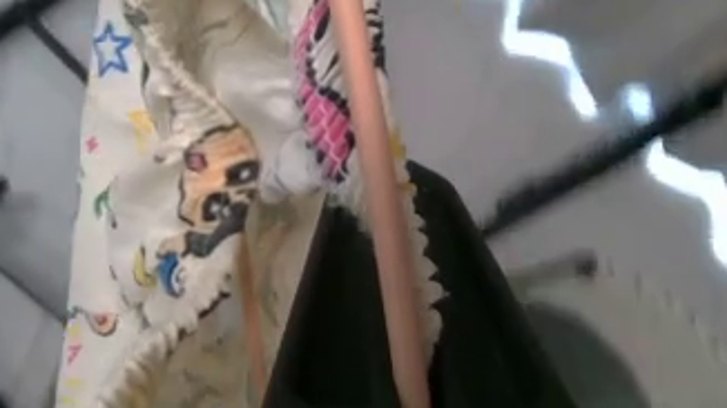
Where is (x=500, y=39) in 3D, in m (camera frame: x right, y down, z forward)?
(0.238, -0.288, 1.266)

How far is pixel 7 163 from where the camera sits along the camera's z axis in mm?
1036

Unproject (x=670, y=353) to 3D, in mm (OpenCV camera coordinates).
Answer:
(363, 177, 868)

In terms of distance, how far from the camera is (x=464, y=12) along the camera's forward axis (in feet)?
4.160

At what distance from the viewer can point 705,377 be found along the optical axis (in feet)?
2.796

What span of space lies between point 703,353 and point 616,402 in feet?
0.565

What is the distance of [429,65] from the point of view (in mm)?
1287

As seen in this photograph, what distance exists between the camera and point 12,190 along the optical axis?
1028mm

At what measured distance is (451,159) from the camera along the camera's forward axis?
1.277 metres

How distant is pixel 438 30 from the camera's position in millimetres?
1287

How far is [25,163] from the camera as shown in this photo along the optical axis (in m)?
1.044

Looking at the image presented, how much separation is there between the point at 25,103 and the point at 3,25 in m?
0.129

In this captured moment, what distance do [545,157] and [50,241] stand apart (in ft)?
2.794

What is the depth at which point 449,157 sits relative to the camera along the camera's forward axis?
4.202 feet

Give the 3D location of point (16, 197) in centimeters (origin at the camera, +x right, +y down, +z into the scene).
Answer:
(-50.9, -1.0, 102.7)
